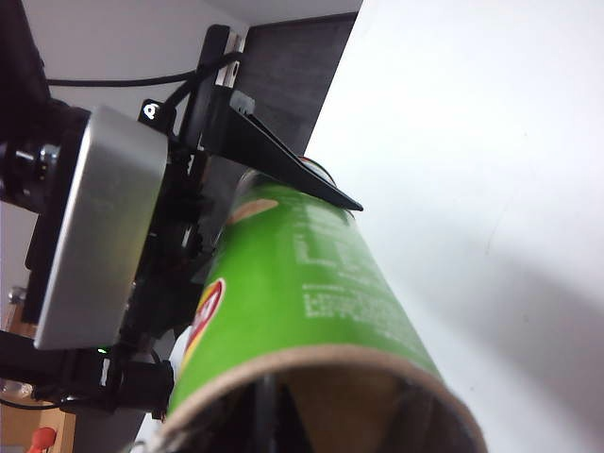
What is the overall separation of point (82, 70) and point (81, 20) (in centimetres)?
26.1

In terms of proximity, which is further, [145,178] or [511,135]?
[511,135]

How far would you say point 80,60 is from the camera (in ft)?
7.878

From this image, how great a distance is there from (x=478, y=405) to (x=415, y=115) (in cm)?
25.9

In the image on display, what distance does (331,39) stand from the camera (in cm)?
193.0

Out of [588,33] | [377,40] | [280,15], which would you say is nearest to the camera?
[588,33]

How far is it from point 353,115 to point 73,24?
2454 mm

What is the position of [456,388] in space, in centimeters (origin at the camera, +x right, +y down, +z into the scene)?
(10.4, 11.4, 30.0)

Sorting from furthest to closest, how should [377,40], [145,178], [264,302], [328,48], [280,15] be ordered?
1. [280,15]
2. [328,48]
3. [377,40]
4. [145,178]
5. [264,302]

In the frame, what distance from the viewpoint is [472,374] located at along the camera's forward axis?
29.2cm

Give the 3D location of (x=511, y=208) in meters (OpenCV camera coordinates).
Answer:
(0.141, -0.012, 0.299)

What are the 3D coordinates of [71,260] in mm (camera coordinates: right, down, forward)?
(-71, 11, 129)

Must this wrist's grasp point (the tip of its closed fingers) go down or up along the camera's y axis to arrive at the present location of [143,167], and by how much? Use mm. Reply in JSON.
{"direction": "up", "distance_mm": 55}

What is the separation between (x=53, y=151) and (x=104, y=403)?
0.394 metres

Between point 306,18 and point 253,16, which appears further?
point 253,16

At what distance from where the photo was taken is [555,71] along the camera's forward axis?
0.297 m

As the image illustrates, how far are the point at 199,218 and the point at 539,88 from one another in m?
0.253

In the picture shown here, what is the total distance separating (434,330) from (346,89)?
0.335 m

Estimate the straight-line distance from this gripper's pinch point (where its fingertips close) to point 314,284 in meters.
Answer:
0.029

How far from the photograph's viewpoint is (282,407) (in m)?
0.086

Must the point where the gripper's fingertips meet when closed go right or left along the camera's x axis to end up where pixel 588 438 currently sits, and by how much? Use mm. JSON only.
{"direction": "right", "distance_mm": 156}

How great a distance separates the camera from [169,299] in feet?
0.675

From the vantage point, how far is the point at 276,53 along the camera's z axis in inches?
97.78

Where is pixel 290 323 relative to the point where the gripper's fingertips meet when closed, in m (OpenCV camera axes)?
(0.005, -0.015, 0.002)

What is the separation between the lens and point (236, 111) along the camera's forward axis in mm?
197

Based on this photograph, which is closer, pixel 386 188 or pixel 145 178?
pixel 145 178

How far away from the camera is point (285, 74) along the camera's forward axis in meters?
2.305
